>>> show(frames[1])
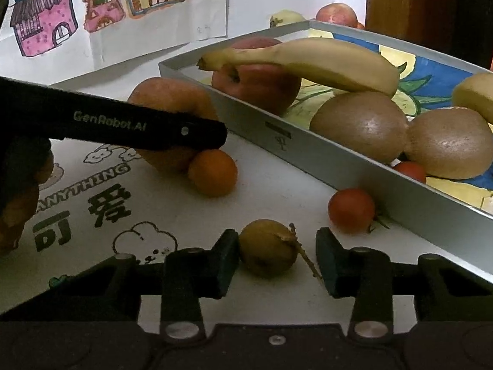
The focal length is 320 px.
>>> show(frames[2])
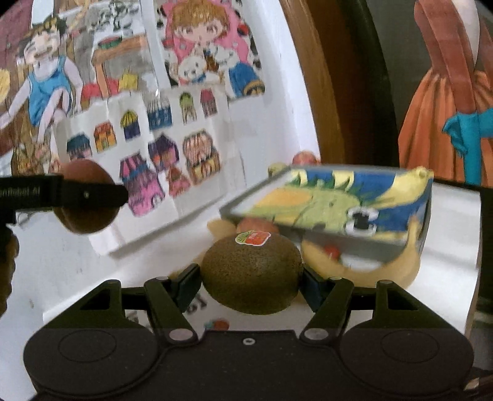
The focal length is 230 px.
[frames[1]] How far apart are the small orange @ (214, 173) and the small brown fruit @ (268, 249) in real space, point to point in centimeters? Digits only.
6.2
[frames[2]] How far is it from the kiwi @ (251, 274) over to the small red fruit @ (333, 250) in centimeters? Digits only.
19.8
